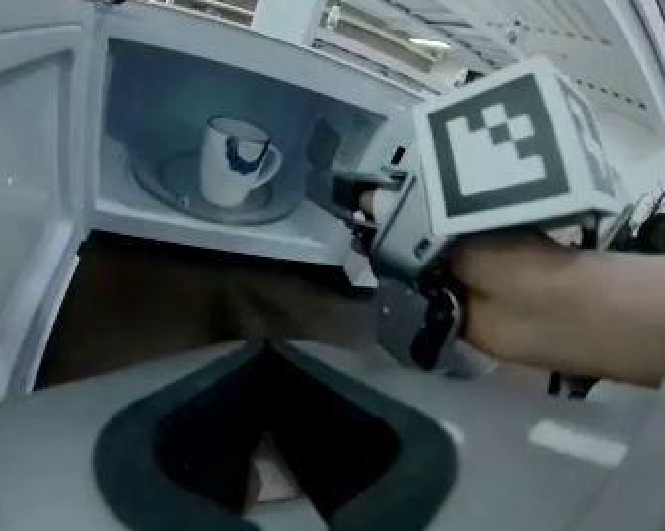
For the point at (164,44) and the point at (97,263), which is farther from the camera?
The point at (97,263).
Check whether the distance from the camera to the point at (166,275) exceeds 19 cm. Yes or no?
Yes.
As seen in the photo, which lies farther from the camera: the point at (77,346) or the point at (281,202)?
The point at (281,202).
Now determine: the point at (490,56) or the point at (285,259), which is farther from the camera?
The point at (490,56).
